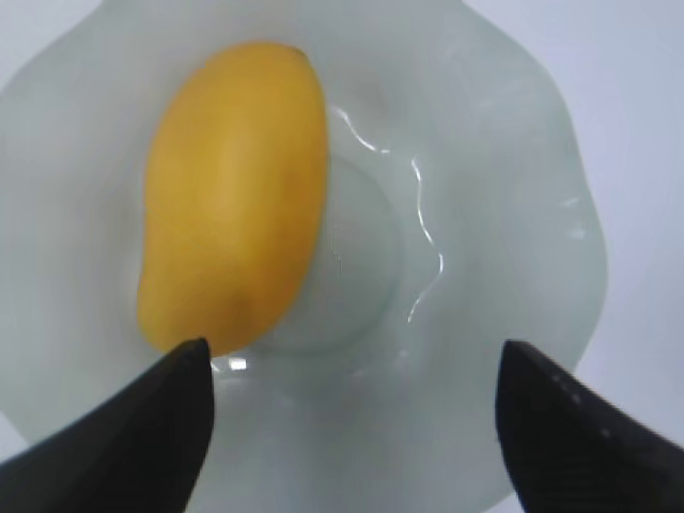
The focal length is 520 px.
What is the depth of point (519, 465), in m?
0.11
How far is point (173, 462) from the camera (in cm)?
9.7
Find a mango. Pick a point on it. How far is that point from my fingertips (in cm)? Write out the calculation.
Where the fingertips would meet: at (354, 392), depth ≈ 12.0 cm
Mango: at (236, 179), depth ≈ 17.1 cm
Ahead = object depth − fingertip depth = 17.1 − 12.0 = 5.1 cm
Right of the fingertips ≈ -3.7 cm
Down from the fingertips ≈ -5.4 cm
Distance = √(ahead² + right² + down²) = √(5.1² + (-3.7)² + (-5.4)²) = 8.3 cm
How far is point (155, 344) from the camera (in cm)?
18.3
